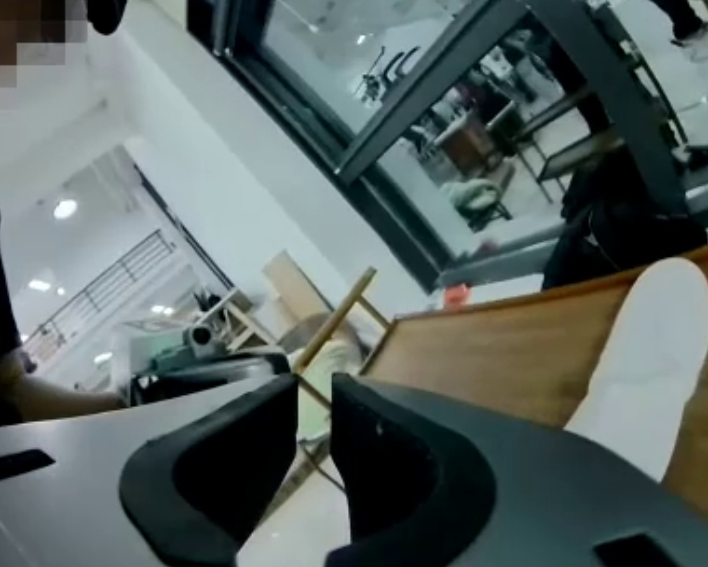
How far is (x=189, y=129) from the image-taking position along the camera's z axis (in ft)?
3.347

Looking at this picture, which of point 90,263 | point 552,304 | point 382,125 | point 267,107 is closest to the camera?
point 552,304

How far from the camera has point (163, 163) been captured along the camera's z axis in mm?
1688

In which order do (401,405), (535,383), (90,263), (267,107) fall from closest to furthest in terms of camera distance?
(401,405) < (535,383) < (267,107) < (90,263)

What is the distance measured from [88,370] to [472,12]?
791.6cm

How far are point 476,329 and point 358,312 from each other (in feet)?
2.352

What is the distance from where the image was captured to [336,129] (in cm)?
105.9

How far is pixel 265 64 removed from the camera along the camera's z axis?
3.148ft

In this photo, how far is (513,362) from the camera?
0.385 metres

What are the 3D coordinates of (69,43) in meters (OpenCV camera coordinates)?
(-1.709, -1.443, 0.794)

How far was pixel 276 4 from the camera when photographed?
2.286 feet

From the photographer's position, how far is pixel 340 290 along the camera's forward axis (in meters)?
1.188

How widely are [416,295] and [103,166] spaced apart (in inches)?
239.13

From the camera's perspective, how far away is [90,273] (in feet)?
13.707

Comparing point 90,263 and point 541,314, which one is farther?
point 90,263

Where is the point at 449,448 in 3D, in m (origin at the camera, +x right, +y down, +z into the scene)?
(0.029, 0.049, 0.080)

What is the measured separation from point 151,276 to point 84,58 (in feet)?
17.055

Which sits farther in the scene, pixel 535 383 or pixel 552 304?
pixel 552 304

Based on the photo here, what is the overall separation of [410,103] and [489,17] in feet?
1.010

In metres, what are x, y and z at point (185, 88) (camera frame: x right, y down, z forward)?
(-0.677, -0.797, 0.852)

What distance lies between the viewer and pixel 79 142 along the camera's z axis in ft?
4.498

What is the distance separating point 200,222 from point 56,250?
4738 millimetres

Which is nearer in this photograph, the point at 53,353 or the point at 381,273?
the point at 381,273
